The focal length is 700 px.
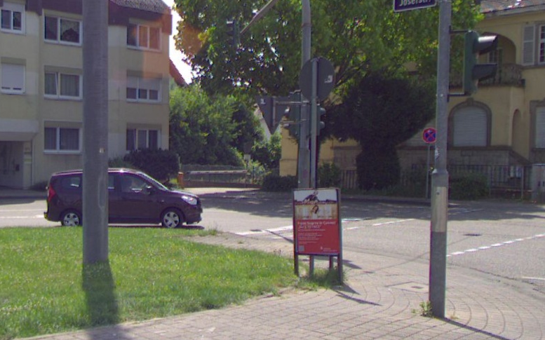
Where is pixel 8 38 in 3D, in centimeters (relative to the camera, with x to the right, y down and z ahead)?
(-1205, -585, 3038)

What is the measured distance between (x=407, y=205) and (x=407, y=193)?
399cm

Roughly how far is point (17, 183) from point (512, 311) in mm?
28749

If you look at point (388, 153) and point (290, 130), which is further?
point (388, 153)

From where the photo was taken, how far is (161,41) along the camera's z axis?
125ft

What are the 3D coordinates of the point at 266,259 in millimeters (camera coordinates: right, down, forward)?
(-124, 1349, 11162)

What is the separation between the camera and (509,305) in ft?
28.8

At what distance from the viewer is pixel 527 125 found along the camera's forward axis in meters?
38.0

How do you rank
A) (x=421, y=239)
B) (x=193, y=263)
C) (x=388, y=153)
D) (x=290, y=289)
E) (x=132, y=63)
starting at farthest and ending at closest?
1. (x=132, y=63)
2. (x=388, y=153)
3. (x=421, y=239)
4. (x=193, y=263)
5. (x=290, y=289)

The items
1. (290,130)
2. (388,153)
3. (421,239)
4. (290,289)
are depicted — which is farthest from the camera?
(388,153)

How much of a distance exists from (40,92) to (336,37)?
14546 millimetres

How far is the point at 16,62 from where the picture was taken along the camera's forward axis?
101 feet

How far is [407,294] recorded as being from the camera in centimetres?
906

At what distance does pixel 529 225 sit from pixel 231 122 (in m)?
57.5

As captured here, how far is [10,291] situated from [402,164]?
27.5 m

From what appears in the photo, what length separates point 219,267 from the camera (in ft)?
31.8

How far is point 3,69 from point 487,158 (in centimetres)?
2392

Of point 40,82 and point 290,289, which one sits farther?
point 40,82

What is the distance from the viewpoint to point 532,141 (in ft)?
124

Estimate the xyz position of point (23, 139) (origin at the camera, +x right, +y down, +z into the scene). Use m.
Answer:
(-11.72, -1.45, 31.48)

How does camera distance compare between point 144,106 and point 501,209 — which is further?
point 144,106

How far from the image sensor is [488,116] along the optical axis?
123 ft

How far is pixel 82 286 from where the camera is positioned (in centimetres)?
784
